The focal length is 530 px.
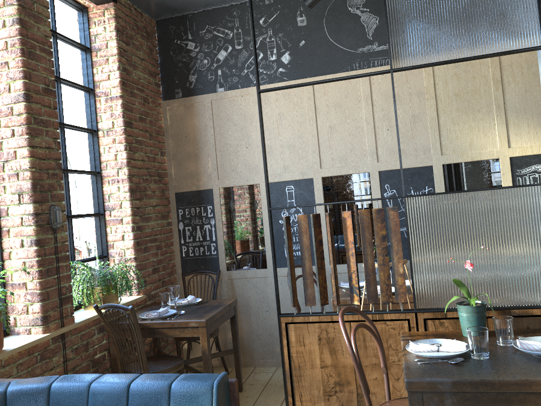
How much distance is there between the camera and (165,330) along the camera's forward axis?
358cm

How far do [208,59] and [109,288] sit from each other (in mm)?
2337

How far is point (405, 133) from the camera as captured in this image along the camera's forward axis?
4516 mm

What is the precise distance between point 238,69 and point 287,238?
2394mm

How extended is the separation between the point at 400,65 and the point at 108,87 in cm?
245

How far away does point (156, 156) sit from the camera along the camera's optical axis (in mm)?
4787

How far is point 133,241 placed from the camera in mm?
4200

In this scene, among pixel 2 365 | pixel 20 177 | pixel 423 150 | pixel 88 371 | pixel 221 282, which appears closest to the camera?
pixel 2 365

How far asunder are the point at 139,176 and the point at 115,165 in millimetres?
250

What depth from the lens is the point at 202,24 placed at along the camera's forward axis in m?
4.90

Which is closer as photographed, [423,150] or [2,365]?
[2,365]

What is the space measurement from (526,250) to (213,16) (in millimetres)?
3420

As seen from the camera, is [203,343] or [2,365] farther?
[203,343]

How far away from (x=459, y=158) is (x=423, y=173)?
299mm

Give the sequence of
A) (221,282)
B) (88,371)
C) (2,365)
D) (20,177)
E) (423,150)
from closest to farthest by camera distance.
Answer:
(2,365)
(20,177)
(88,371)
(423,150)
(221,282)

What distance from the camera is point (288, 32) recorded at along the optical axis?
15.5 ft

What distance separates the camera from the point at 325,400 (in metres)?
2.92

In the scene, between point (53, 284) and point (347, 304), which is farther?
point (347, 304)

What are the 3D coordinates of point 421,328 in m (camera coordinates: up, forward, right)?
(-0.64, 2.80, 0.78)

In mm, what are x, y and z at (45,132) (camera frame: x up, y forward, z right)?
(432, 3173, -1387)

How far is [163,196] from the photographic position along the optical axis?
15.8 feet

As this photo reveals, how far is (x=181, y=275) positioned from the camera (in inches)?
195

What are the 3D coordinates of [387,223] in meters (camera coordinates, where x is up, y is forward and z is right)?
(-0.17, 4.56, 0.98)
